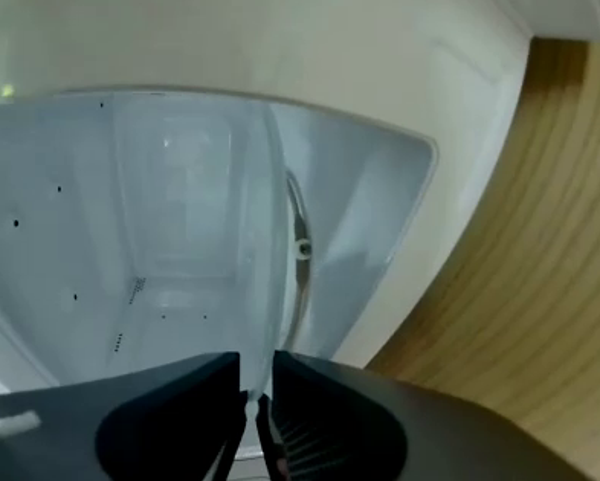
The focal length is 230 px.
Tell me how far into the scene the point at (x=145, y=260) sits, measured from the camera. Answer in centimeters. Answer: 27.8 cm
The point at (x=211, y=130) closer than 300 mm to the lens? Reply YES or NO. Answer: YES
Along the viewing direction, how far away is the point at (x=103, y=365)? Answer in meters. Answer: 0.169 m
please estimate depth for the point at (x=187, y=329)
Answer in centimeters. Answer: 27.2 cm
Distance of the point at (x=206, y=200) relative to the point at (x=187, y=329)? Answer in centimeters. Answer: 17.4 cm
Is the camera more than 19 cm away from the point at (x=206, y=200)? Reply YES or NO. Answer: YES
